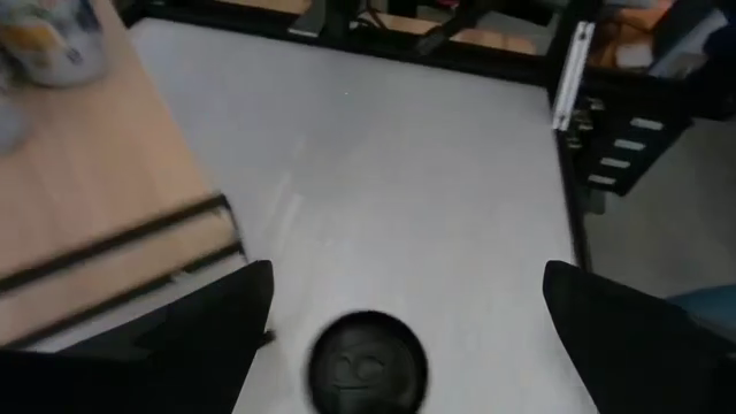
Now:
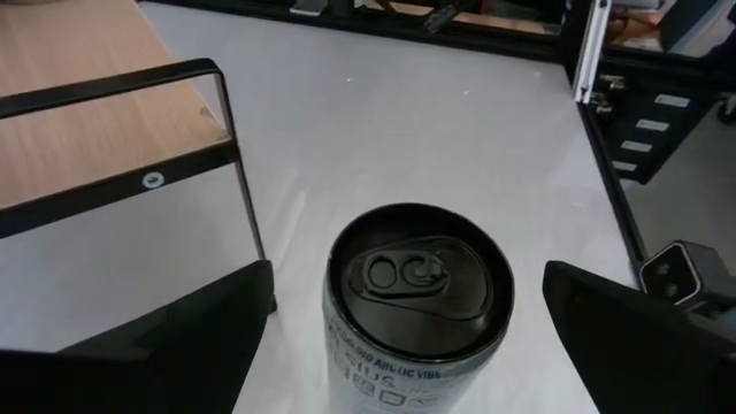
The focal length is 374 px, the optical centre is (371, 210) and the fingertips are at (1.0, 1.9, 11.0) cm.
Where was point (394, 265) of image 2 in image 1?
[350, 364]
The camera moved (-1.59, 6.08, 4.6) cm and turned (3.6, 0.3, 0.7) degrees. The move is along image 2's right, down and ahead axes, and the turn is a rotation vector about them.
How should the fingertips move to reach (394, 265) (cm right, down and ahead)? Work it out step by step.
Match in image 1: (350, 364)
Lens distortion: small
Corrected for the turn = (350, 364) rotated by (-3.6, -0.3, -0.7) degrees = (349, 393)
Parallax in y = 393 - 265 = 128 px
Pixels from centre = 393 - 210 = 183 px
Depth = (focal length * move down - pixels from centre * move ahead) / parallax = (374 * 6.08 - 183 * 4.6) / 128 = (2273.92 - 841.8) / 128 = 1432.12 / 128 = 11.2 cm
Right of the camera = (x - centre x) * depth / focal length = (394 - 371) * 11.2 / 374 = 0.7 cm
Down from the camera = (y - centre y) * depth / focal length = (265 - 210) * 11.2 / 374 = 1.6 cm
From the fingertips = (right, down, depth) - fingertips = (0.7, 1.6, 11.2) - (1.0, 1.9, 11.0) = (-0.3, -0.3, 0.2) cm
Would the fingertips close on that exact spot? yes
